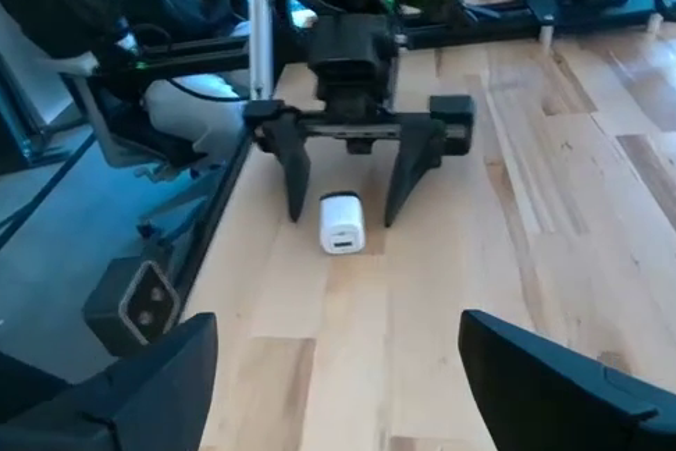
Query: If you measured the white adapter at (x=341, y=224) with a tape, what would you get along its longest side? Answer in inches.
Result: ~1.7 inches
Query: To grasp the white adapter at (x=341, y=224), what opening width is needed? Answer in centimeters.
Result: ~2.9 centimeters
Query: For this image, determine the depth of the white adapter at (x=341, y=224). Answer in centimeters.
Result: ~30.1 centimeters
